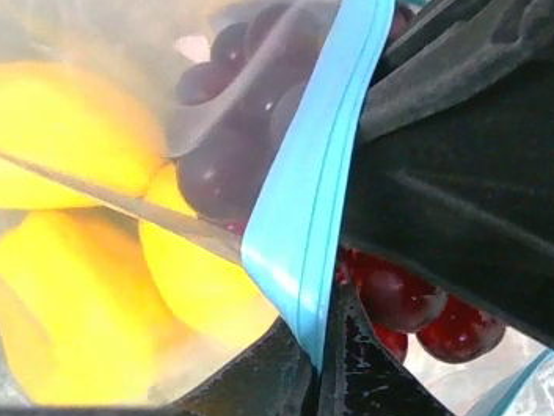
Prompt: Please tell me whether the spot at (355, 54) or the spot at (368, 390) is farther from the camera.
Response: spot at (355, 54)

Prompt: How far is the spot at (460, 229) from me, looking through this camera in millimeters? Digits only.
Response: 112

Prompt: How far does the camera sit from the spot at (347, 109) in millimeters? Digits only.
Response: 111

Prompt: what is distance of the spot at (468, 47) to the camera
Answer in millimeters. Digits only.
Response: 84

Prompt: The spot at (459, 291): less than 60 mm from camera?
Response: Nope.

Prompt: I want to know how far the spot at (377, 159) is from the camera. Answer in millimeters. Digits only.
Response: 112

